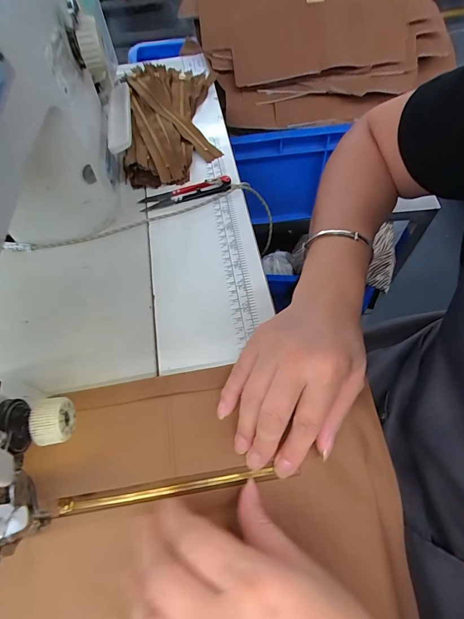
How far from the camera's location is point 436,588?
1.013ft

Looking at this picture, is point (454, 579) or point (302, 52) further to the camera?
point (302, 52)

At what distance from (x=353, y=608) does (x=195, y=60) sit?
64.9 centimetres

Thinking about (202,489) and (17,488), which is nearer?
(17,488)

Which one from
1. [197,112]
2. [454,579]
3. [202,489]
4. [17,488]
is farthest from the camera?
[197,112]

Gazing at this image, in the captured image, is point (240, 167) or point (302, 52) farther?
point (302, 52)

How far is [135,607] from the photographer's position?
178 mm

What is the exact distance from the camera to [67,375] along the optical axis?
0.295m

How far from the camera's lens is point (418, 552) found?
12.83 inches

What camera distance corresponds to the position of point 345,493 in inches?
9.80

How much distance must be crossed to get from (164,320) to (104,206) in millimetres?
141

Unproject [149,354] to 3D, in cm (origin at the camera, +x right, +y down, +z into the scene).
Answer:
(-7.2, 4.0, 30.2)

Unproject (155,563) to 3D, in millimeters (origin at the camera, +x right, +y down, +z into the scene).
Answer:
(-40, 132, 178)

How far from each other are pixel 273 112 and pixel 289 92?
0.037m

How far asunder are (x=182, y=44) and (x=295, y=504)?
0.826 m

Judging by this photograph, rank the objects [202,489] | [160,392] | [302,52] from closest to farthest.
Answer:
[202,489] → [160,392] → [302,52]

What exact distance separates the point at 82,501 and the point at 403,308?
2.883ft

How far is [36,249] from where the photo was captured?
1.185 ft

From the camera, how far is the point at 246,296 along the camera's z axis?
0.328m

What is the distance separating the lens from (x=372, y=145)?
0.346 m

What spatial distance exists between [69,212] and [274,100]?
40.3 centimetres

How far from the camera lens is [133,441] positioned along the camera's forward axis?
0.263m

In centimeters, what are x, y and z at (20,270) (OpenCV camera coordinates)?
(-21.4, -3.9, 34.6)
